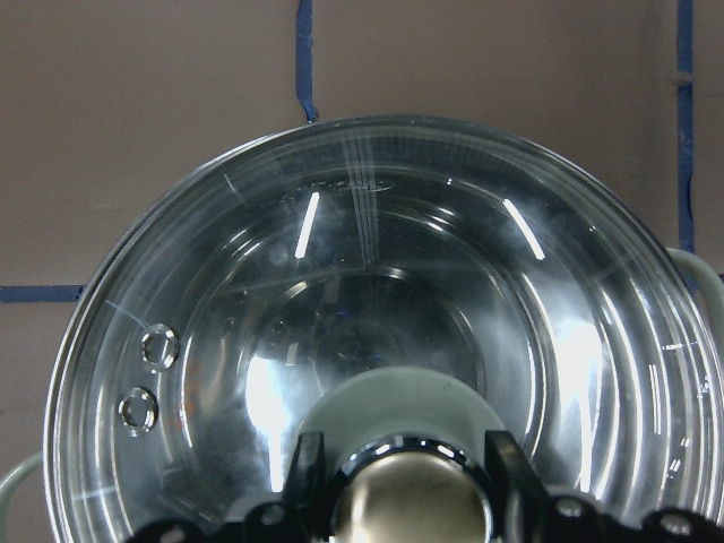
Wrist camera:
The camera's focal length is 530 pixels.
<question>Length of the straight line joining the spot at (346, 78) and the spot at (445, 290) in m? A rough figure will do. Answer in a sentence.</question>
<answer>The estimated distance from the spot at (445, 290) to the spot at (346, 78) is 0.15 metres.</answer>
<question>depth of the spot at (339, 508)
(in m) A rough figure will do. Answer in a sentence.</question>
<answer>From the lens, the spot at (339, 508) is about 0.14 metres away.</answer>
<question>Can you measure the spot at (108, 120) to the spot at (339, 508) in m? A rough figure will do. Answer in a sentence.</question>
<answer>The distance of the spot at (108, 120) from the spot at (339, 508) is about 0.28 metres.</answer>
